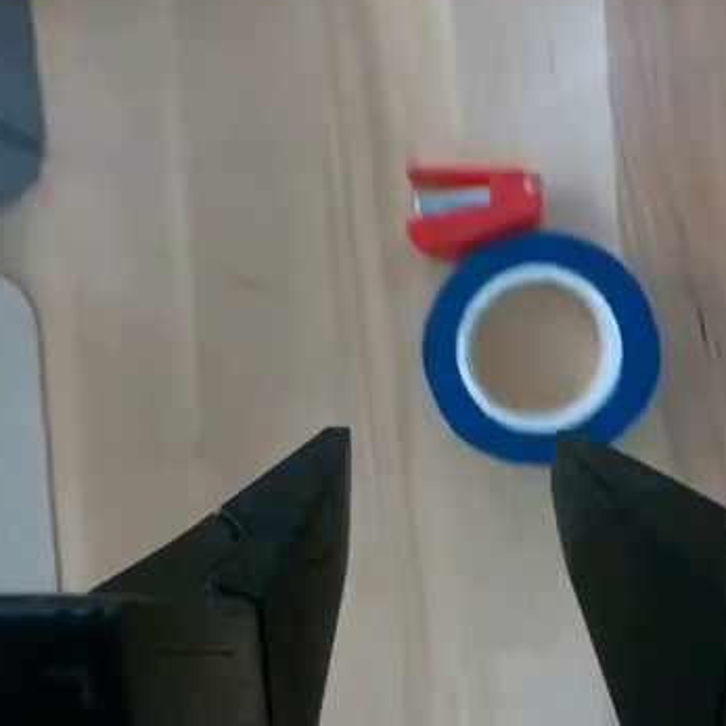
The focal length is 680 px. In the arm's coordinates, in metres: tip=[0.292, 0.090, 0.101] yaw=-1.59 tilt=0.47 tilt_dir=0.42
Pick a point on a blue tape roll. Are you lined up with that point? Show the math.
Blue tape roll: pixel (545, 256)
Spot straight below the gripper: (493, 448)
Offset right in the image: about 0.015 m
Offset up in the image: about 0.051 m
Image right, in the arm's axes = (cos(yaw), sin(yaw)) = (cos(-1.59), sin(-1.59)) = (-0.019, -1.000)
Image up, in the arm's axes = (-sin(yaw), cos(yaw)) = (1.000, -0.019)
Move = offset right * image right + offset up * image up = 0.015 * (-0.019, -1.000) + 0.051 * (1.000, -0.019) = (0.051, -0.016) m
Goal = tip + move = (0.292, 0.090) + (0.051, -0.016) = (0.343, 0.074) m
Length of the move = sqrt(0.051^2 + (-0.016)^2) = 0.053 m
Lined up (within 0.02 m)? 0.053 >= 0.02, so no
